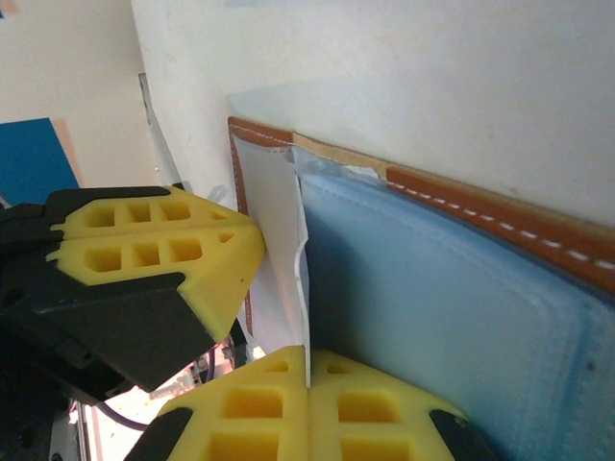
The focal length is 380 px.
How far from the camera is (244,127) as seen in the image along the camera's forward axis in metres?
0.139

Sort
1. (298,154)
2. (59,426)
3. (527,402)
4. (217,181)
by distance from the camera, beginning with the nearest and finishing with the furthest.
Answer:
1. (527,402)
2. (298,154)
3. (59,426)
4. (217,181)

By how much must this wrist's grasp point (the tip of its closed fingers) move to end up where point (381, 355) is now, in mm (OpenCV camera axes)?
(15, -6, -11)

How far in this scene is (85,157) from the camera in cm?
55.0

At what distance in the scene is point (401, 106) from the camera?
6.4 centimetres

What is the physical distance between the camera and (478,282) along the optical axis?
56 millimetres

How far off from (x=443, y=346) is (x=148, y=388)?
0.364 feet

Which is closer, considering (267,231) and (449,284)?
(449,284)

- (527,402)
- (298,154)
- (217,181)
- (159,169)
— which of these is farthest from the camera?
(159,169)

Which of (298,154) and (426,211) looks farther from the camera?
(298,154)

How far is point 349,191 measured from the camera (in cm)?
7.9

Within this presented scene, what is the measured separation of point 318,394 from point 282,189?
0.066 m

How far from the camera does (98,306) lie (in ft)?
0.336

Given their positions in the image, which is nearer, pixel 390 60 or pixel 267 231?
pixel 390 60

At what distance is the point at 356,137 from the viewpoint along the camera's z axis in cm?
7.9

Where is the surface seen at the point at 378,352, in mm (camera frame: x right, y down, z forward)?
(16, 27, 83)

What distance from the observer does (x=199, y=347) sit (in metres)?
0.131

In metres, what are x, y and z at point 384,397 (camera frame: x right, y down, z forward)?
(0.015, 0.031, 0.070)

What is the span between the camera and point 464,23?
0.049 meters

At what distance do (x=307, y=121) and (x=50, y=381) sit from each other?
116mm

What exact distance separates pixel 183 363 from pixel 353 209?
0.091 m

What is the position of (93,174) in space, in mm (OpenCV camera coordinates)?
(-325, -87, 576)

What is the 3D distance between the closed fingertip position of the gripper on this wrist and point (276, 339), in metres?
0.074

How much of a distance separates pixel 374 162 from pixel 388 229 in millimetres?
14

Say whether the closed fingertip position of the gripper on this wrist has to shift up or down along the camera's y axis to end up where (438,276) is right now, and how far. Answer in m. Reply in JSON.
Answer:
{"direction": "up", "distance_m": 0.026}

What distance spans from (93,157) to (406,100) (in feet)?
1.977

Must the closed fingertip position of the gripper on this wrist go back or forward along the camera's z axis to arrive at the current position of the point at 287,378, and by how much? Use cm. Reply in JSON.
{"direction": "back", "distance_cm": 2.0}
